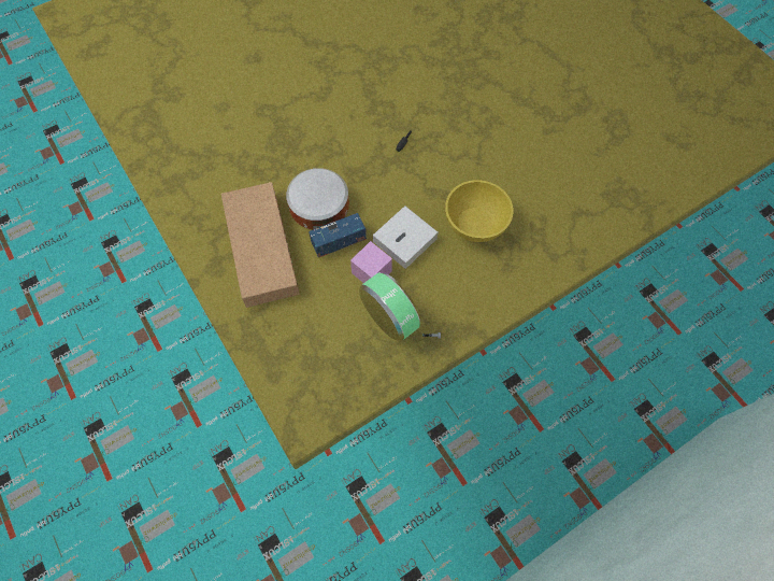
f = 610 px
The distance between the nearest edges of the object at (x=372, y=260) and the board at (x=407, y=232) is 1.6 cm.
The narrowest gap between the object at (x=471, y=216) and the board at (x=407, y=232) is 1.8 cm.
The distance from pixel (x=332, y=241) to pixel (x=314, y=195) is 7.4 cm.
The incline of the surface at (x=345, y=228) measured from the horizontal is 1 degree.
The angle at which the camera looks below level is 65 degrees.
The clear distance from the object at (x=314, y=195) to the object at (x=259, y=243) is 1.4 cm.
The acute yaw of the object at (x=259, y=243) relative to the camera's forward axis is 16 degrees.
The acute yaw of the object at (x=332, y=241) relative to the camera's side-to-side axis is 24 degrees.
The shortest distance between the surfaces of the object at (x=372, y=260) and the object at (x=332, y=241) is 2.5 cm.
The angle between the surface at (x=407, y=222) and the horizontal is 0 degrees.
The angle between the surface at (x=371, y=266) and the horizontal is 0 degrees.
